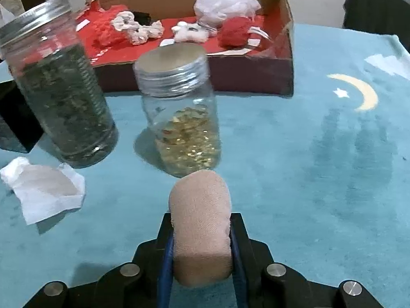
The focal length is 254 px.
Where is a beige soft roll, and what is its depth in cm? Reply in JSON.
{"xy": [200, 223], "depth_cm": 10.4}
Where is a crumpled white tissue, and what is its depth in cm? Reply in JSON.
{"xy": [43, 192], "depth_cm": 14.8}
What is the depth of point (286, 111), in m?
0.20
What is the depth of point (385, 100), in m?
0.20
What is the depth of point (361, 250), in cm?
11.3
